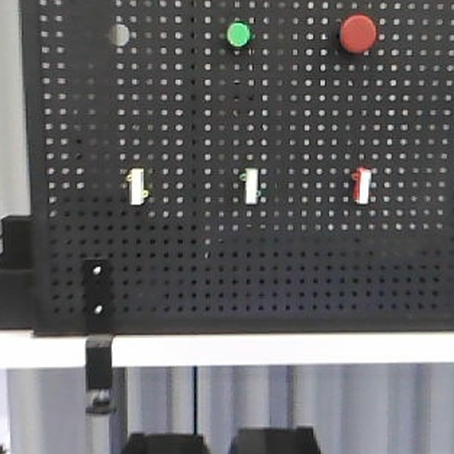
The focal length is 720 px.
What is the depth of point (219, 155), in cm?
79.7
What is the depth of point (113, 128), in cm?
78.3
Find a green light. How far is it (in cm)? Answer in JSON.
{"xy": [240, 32], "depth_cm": 76.1}
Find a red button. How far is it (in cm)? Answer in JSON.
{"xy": [358, 31], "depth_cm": 75.8}
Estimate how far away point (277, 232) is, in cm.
81.9
